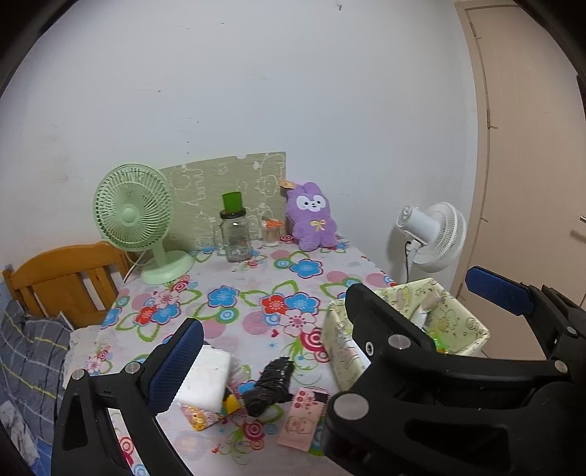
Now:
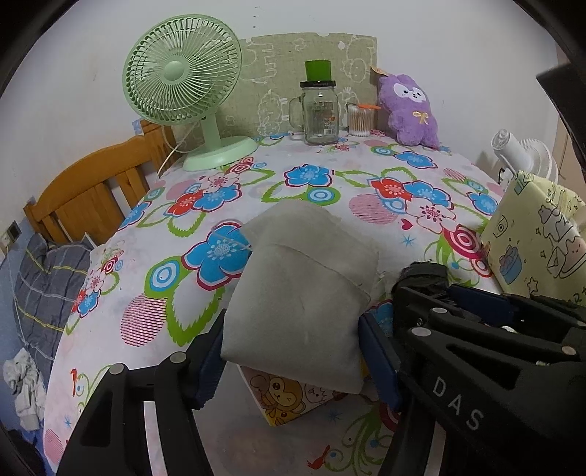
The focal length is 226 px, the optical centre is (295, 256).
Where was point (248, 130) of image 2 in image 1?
[187, 244]
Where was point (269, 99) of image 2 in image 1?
[201, 218]
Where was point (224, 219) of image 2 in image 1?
[171, 332]
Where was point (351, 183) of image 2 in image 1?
[247, 303]
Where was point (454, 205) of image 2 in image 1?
[319, 310]
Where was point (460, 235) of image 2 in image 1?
[313, 335]
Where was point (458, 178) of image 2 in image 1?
[337, 280]
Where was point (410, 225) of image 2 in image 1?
[277, 334]
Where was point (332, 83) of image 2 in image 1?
[243, 213]
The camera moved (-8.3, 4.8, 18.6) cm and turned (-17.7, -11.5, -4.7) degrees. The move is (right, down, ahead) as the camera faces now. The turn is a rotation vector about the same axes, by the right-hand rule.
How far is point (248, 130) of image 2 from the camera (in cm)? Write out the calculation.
Match in image 1: (187, 244)
Lens distortion: too large to triangulate
Depth ≈ 52.5 cm
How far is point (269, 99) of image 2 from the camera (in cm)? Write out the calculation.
Match in image 1: (201, 218)
Lens distortion: too large to triangulate
Depth ≈ 47.0 cm
